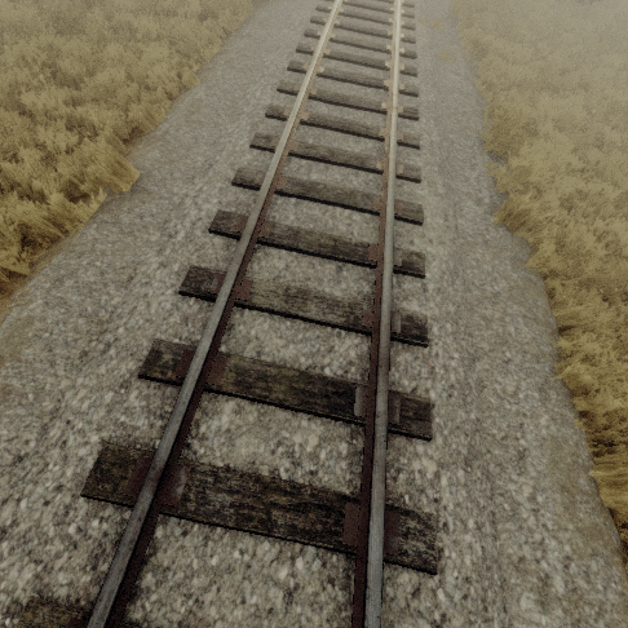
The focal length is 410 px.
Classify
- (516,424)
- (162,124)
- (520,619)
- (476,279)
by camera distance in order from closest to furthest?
(520,619)
(516,424)
(476,279)
(162,124)

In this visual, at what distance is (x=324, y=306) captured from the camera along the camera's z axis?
4.18 meters

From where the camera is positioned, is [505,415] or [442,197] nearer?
[505,415]

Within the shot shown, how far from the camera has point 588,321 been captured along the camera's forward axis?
5.08 metres

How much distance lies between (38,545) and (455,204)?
6.11 meters

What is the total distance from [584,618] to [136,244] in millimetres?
5182

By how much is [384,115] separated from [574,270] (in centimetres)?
394

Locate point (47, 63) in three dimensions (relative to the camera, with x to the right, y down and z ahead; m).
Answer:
(-5.08, -4.72, 7.82)

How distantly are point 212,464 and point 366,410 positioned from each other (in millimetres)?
1320

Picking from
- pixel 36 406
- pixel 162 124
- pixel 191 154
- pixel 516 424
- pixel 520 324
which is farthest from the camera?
pixel 162 124

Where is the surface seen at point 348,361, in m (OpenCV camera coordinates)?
(0.31, 0.45, 3.86)

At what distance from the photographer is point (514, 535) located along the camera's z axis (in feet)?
10.6

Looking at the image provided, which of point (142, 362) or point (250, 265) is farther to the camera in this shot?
point (250, 265)

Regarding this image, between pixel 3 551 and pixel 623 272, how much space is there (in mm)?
7158

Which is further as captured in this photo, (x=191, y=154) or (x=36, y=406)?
(x=191, y=154)

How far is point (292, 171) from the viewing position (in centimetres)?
581

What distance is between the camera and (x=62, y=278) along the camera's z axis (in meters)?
4.13

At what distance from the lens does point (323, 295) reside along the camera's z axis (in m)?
4.28

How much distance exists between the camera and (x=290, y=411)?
135 inches

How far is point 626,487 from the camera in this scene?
3716 millimetres

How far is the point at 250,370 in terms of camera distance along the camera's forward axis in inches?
140

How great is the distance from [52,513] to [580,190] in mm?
9295

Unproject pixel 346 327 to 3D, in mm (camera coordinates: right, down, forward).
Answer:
(310, 143, 4059)
